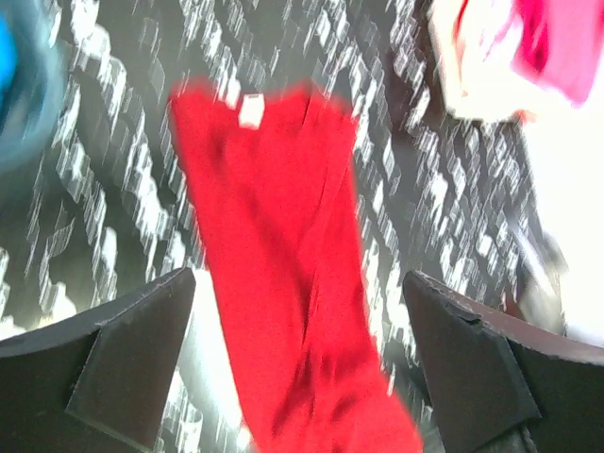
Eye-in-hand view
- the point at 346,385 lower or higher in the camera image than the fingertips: lower
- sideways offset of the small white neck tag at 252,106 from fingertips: left: 7 centimetres
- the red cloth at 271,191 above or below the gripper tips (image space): above
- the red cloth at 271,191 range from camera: 48 centimetres
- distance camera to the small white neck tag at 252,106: 48 centimetres
